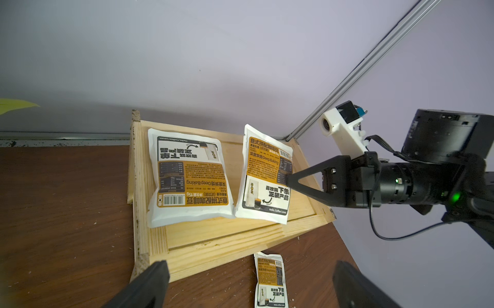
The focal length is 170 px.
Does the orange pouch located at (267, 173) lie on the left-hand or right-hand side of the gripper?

Right

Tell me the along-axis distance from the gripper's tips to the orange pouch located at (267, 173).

Approx. 6.0 in

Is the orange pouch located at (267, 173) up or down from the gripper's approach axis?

Down

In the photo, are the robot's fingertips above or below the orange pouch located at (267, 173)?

Below

